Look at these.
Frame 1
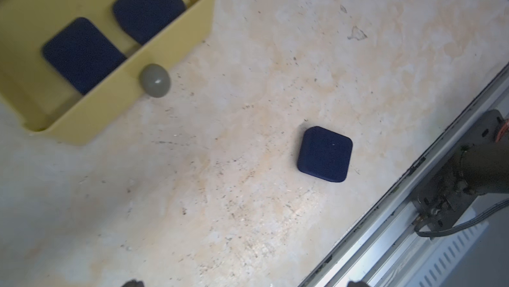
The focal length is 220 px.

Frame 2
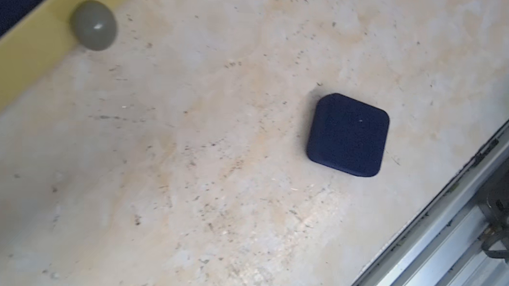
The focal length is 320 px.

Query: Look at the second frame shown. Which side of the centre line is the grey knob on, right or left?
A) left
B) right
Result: A
